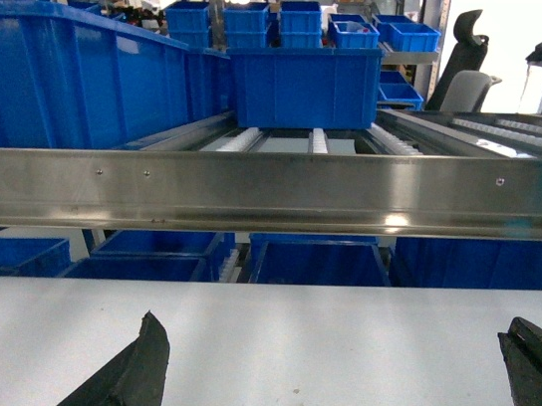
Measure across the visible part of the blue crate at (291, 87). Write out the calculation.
Physical size ≈ 31.2 cm
Endpoints: (237, 87), (377, 89)
Apparent size = √((377 − 237)² + (89 − 87)²) = 140 px
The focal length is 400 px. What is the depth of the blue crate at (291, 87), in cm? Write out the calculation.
Distance from the camera = focal length × physical size / apparent size = 400 × 31.2 / 140 = 89.1 cm
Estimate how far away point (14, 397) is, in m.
0.39
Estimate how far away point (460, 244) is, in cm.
81.8
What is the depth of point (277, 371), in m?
0.42
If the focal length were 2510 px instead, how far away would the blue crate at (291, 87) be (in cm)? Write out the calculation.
Distance from the camera = focal length × physical size / apparent size = 2510 × 31.2 / 140 = 559.4 cm
